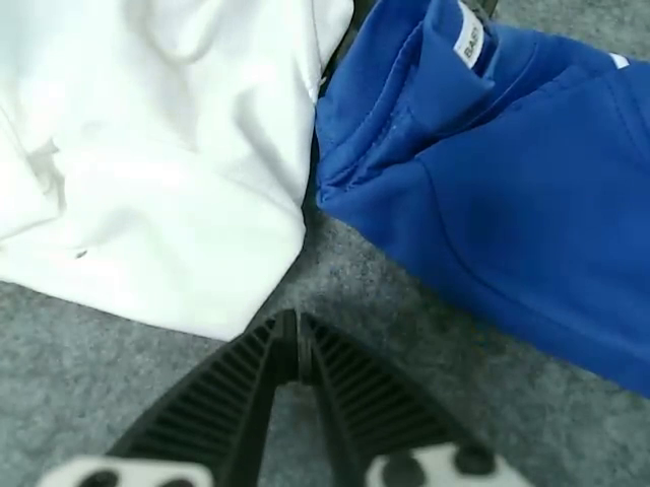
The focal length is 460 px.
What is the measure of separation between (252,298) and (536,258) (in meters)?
0.092

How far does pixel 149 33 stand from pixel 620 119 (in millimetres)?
152

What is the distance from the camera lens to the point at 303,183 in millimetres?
150

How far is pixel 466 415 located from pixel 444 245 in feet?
0.187

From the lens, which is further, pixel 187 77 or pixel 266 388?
pixel 187 77

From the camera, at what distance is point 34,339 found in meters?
0.146

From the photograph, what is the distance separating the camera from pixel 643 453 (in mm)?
152

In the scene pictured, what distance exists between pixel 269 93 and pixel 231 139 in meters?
0.025

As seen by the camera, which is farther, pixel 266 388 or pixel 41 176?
pixel 41 176

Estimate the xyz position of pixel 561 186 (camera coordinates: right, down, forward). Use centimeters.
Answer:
(7.7, -1.9, 15.0)

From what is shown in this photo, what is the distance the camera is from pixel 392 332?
157 millimetres

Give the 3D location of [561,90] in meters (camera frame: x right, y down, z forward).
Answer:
(0.080, -0.052, 0.155)

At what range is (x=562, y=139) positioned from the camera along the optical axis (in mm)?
151

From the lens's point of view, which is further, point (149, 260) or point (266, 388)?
point (149, 260)

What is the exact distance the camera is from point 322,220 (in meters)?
0.165

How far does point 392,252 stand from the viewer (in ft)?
0.496

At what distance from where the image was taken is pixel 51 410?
0.141m

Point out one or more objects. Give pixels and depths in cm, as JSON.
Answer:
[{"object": "blue shirt", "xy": [508, 203], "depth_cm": 14.7}, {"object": "white shirt", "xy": [153, 163], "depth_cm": 12.7}]
